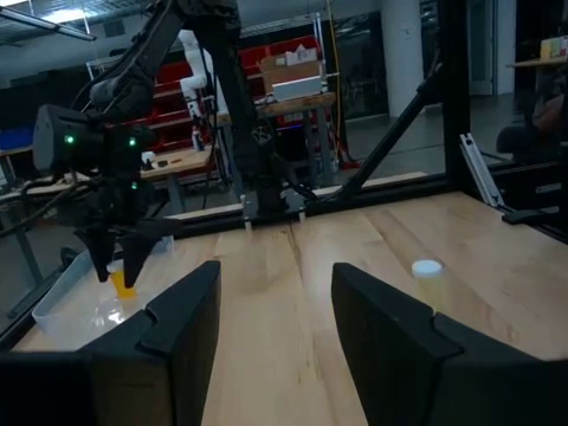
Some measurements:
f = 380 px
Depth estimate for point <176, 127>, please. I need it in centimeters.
353.9 centimeters

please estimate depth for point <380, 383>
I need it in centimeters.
7.9 centimeters

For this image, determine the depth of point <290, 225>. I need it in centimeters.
72.6 centimeters

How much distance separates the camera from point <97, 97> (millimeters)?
464 millimeters

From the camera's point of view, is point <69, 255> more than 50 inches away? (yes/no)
no

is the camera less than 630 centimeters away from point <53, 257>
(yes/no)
yes

